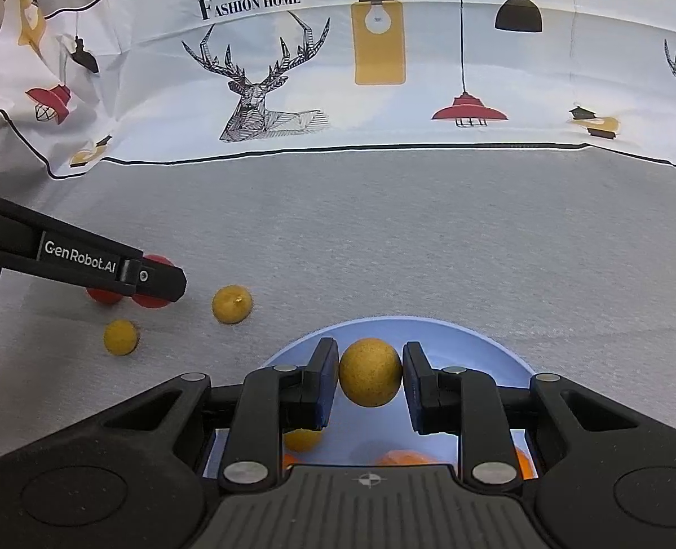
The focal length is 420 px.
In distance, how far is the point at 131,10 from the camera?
437 millimetres

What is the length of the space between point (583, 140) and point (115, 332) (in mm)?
459

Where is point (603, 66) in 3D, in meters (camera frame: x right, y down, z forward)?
(0.326, -0.255, 0.401)

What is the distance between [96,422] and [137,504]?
0.027m

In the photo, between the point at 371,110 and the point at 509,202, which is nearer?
the point at 509,202

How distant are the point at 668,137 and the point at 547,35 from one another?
192mm

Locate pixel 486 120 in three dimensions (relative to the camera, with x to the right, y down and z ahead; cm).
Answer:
(15.6, -16.3, 40.9)

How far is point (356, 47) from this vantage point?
0.458 metres

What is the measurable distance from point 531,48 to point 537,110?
0.281ft

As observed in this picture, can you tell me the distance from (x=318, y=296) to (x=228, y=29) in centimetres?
38.1

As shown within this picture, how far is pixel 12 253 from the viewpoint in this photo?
101mm

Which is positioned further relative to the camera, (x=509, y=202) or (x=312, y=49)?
(x=312, y=49)

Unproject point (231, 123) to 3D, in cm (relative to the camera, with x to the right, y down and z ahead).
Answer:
(-12.9, -17.7, 47.0)

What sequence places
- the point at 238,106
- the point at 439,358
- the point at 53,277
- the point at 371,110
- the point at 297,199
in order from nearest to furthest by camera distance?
1. the point at 53,277
2. the point at 439,358
3. the point at 297,199
4. the point at 371,110
5. the point at 238,106

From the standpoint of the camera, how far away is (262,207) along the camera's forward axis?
0.371 meters

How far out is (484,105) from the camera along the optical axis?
0.426 meters

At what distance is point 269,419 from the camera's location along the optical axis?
3.03 inches

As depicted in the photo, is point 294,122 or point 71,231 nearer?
point 71,231

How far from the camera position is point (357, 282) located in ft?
1.016

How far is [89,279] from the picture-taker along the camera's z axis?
13.2cm

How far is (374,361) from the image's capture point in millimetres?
132

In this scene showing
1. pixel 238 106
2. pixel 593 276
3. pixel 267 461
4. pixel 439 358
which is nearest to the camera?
pixel 267 461

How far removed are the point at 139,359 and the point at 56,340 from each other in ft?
0.315
